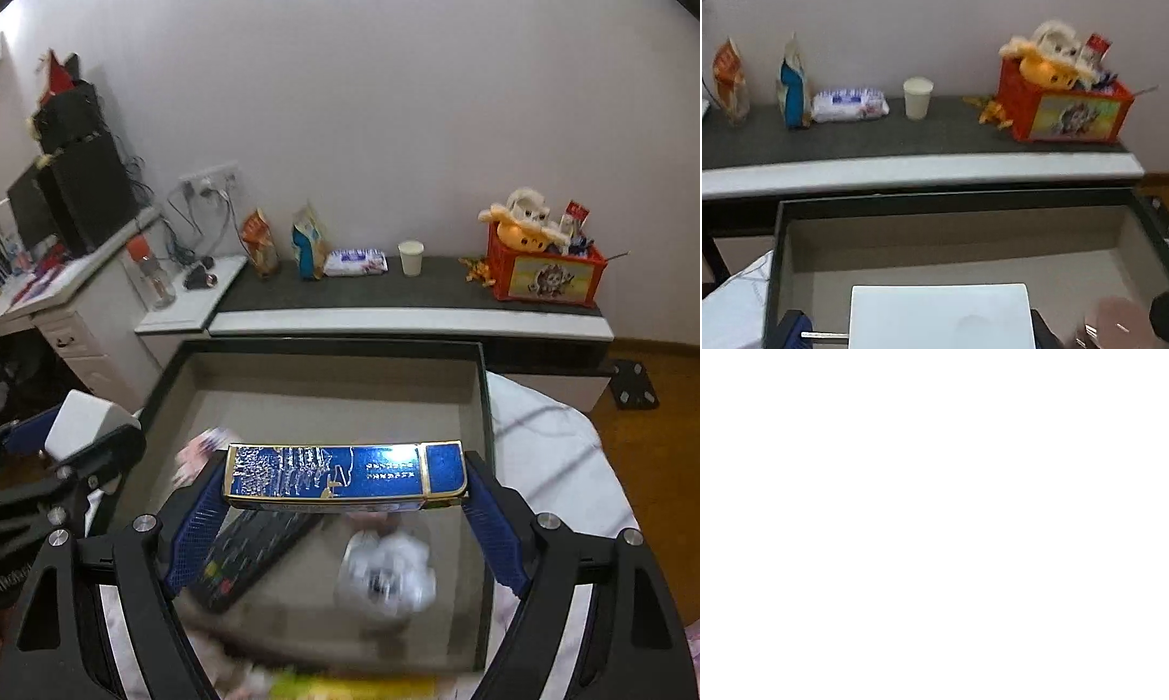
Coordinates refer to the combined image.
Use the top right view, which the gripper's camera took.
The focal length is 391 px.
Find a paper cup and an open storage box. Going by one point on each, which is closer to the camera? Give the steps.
Paper cup: pixel (918, 99), depth ≈ 95.8 cm
Open storage box: pixel (785, 243), depth ≈ 25.5 cm
Compare the depths: 25.5 < 95.8
Closer: open storage box
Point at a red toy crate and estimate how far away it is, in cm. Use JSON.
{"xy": [1064, 105], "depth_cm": 89.2}
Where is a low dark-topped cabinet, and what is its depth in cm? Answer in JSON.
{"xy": [905, 142], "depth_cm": 93.0}
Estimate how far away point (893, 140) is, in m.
0.936
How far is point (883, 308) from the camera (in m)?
0.104
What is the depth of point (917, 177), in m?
0.843
